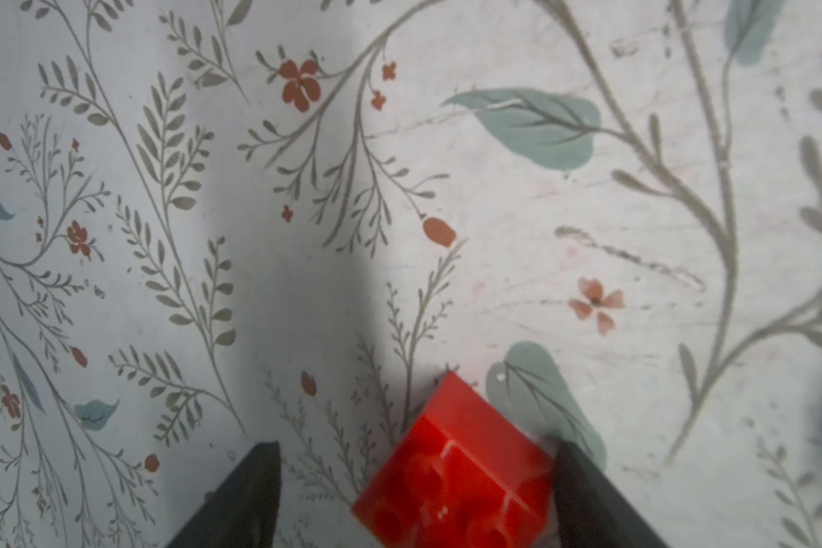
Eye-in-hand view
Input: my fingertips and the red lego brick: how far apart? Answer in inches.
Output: ~0.5 inches.
